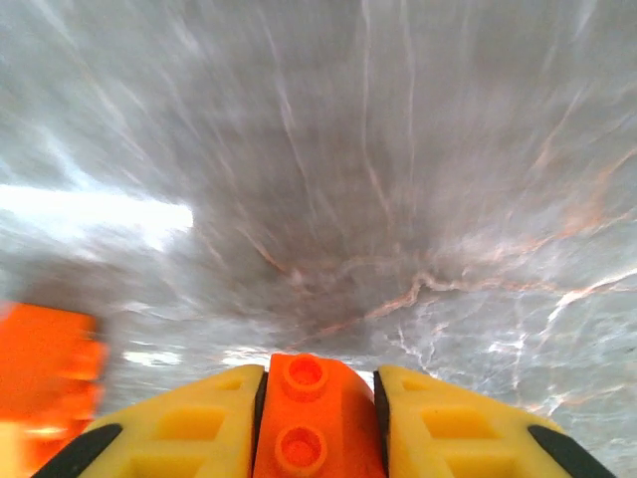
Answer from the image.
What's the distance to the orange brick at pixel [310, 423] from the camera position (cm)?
7.1
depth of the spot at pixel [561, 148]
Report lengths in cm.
9.2
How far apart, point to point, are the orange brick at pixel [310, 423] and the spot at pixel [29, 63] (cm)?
8.5
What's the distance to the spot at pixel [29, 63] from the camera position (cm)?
7.2
